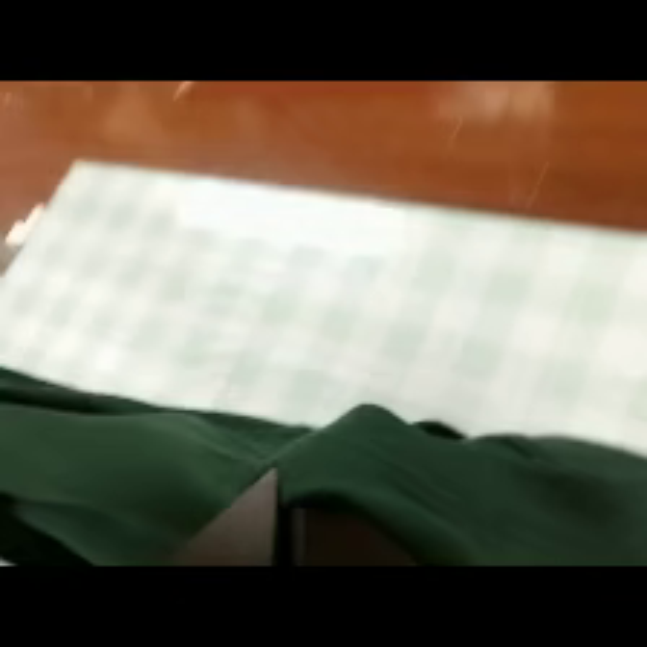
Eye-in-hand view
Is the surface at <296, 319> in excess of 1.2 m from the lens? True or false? False.
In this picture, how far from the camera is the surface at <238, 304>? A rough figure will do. 0.75 m.
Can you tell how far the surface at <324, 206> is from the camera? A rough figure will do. 0.76 m.
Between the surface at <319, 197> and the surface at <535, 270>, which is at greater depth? The surface at <319, 197>.
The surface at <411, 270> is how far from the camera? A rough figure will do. 0.68 m.
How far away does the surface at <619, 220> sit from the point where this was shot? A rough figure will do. 0.61 m.
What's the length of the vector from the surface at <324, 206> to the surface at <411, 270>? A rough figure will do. 0.14 m.
